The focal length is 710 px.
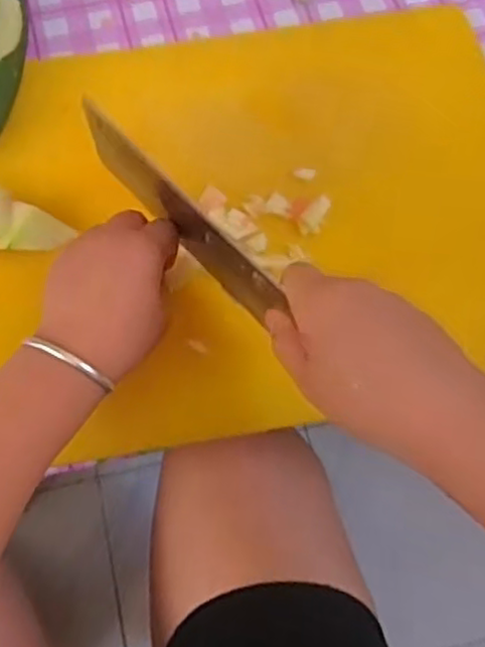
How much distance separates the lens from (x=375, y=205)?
57.3 centimetres

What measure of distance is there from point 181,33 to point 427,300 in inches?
12.19

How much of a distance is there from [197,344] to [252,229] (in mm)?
97

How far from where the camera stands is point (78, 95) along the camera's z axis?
559 millimetres

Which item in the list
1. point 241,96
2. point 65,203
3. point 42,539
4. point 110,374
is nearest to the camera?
point 110,374

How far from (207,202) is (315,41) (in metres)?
0.20

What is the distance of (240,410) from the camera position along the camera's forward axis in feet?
1.66

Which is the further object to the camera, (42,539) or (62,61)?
(42,539)

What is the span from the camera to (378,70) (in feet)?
1.98

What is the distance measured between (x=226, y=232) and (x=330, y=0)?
26.3 centimetres

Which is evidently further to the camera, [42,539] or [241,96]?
[42,539]

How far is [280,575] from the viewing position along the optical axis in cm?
53.8

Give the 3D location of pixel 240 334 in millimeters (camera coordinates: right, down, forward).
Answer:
(-2, 6, 502)

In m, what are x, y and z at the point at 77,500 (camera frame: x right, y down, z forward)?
(-0.230, 0.242, 0.990)

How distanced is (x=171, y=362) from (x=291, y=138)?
221mm

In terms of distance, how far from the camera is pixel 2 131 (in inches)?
20.80

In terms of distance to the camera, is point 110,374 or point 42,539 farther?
point 42,539

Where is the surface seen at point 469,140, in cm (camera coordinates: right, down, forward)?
(18.2, -14.9, 58.4)

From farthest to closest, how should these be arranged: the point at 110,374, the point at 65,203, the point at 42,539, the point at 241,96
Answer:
the point at 42,539 → the point at 241,96 → the point at 65,203 → the point at 110,374

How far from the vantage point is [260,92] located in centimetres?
59.2

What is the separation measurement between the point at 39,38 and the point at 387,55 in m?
0.30

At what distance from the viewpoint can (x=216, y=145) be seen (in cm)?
57.6

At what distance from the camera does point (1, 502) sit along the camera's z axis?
378 millimetres
